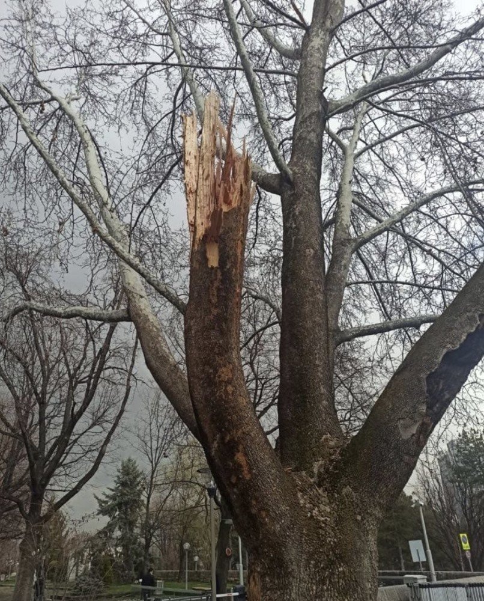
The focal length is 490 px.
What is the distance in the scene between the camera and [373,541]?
223 centimetres

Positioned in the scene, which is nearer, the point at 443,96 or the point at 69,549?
the point at 443,96

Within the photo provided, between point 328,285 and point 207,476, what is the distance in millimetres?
12420

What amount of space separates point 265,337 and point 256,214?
6.47m

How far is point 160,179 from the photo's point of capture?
6.10m

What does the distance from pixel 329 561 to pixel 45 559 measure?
36.8ft

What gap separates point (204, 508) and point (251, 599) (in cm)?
2408

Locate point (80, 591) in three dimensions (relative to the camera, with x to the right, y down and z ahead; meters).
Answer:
(-3.57, 6.42, 10.83)

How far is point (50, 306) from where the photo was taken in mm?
3906

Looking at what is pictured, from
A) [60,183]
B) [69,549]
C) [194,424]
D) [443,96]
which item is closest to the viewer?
[194,424]

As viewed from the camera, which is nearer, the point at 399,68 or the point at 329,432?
the point at 329,432

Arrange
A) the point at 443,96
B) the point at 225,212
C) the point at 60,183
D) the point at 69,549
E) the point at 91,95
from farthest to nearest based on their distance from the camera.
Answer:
the point at 69,549 > the point at 91,95 > the point at 443,96 > the point at 60,183 > the point at 225,212

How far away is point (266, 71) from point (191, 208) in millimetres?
2529

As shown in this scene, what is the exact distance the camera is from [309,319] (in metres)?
2.89

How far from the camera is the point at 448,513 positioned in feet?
81.9

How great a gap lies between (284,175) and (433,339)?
170 cm

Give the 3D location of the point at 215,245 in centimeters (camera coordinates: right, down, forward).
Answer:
(-12, -25, 224)

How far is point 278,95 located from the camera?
22.2ft

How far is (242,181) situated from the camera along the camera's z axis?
235 cm

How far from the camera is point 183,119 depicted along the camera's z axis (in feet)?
9.02

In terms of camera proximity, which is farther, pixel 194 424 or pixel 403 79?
pixel 403 79

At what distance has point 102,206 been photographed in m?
4.28

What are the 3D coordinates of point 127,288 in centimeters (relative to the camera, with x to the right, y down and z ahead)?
(-89, -9, 383)
